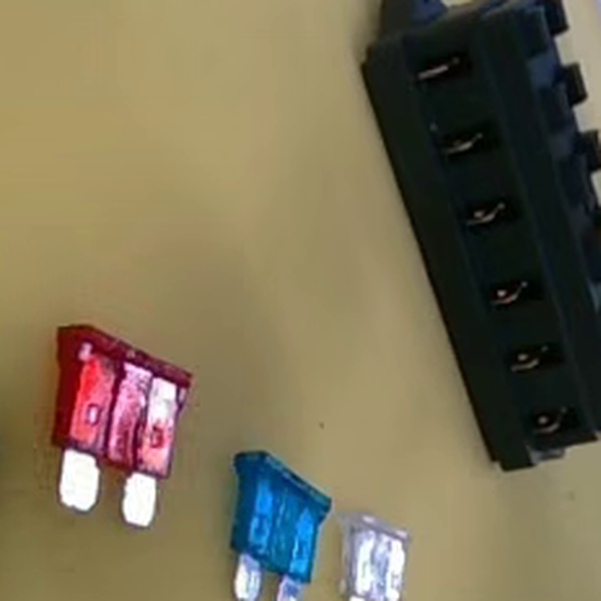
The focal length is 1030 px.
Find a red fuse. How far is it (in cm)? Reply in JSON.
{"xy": [123, 392], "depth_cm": 10.8}
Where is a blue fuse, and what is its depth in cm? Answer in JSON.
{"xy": [278, 506], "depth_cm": 12.9}
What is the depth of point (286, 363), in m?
0.14
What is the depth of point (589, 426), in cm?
20.6
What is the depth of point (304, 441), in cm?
14.5
